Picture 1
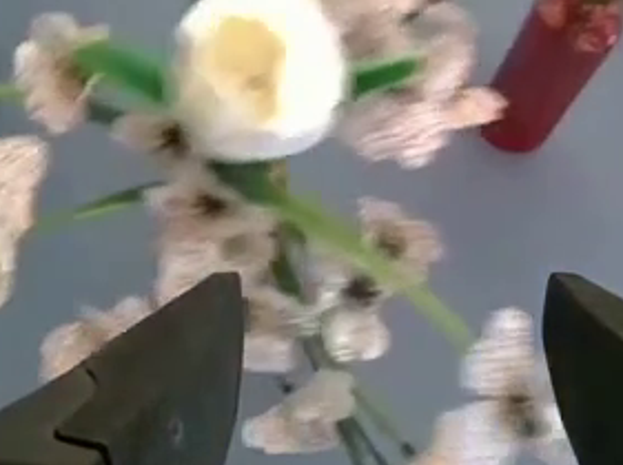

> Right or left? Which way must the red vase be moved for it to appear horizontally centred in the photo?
left
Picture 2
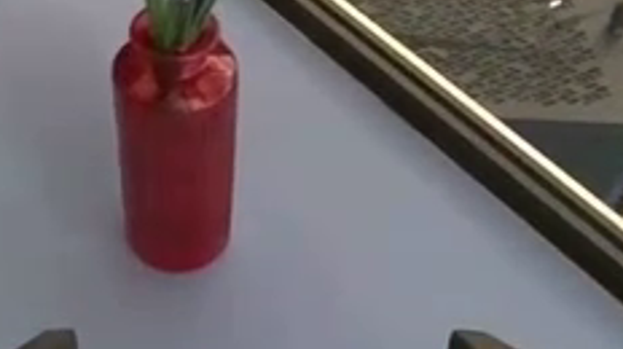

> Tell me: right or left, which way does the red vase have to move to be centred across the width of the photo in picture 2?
right
